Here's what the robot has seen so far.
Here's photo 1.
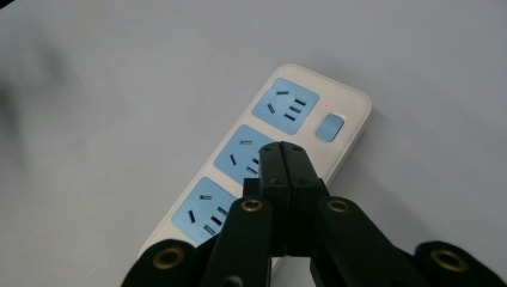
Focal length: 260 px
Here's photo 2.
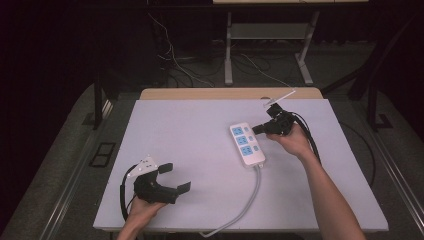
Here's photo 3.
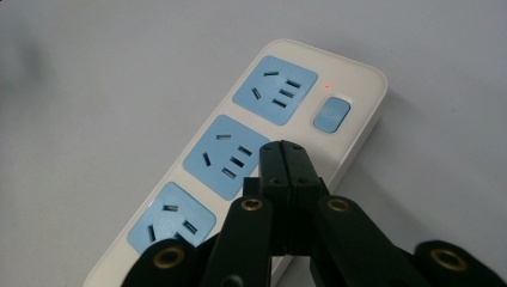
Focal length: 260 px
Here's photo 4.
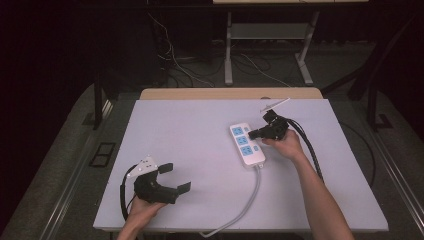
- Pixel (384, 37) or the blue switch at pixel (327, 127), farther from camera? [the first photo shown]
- pixel (384, 37)
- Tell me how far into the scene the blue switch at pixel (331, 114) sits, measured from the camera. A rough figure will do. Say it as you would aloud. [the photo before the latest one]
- twelve centimetres
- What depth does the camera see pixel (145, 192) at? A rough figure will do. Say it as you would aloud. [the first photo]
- twenty centimetres
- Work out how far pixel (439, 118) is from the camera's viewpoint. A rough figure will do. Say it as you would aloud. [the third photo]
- thirteen centimetres
